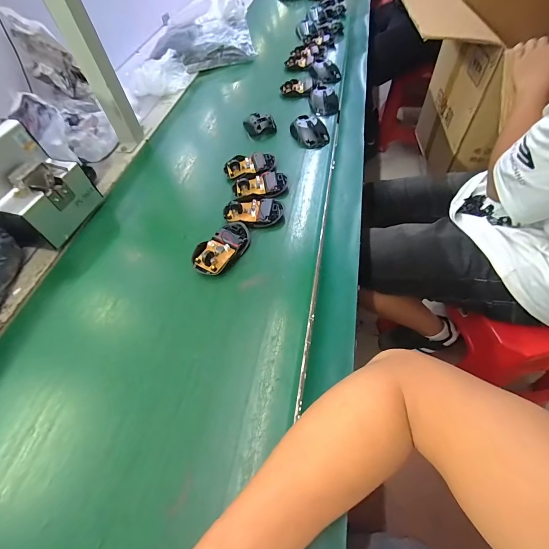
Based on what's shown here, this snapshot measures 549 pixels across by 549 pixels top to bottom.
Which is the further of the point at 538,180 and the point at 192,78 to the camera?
the point at 192,78

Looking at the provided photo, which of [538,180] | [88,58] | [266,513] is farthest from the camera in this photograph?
[88,58]

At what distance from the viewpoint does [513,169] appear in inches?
19.12

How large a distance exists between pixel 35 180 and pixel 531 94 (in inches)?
36.18

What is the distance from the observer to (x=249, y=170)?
54.8 centimetres

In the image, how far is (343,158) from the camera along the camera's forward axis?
0.547 meters

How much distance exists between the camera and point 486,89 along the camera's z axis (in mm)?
733

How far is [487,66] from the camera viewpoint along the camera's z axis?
2.393ft

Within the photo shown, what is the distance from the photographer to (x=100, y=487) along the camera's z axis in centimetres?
49.4

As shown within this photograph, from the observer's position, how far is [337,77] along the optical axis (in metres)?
0.742

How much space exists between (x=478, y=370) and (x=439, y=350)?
0.514ft

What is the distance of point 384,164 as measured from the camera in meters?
1.769

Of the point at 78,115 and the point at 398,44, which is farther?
the point at 398,44

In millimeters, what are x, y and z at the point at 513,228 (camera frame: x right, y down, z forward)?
(446, -86, 562)

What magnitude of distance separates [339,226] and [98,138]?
0.556 metres

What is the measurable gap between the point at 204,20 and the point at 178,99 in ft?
1.154

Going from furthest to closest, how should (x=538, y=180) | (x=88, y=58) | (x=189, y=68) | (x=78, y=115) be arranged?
(x=189, y=68)
(x=78, y=115)
(x=88, y=58)
(x=538, y=180)

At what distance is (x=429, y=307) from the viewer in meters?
0.831

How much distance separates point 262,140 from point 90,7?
4.491 ft

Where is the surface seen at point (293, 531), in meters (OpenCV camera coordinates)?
(0.014, 0.185, 0.217)

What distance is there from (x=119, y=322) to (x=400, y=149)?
185.1 cm

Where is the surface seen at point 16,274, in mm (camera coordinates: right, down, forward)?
(-386, 0, 452)

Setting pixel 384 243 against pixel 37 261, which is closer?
pixel 37 261
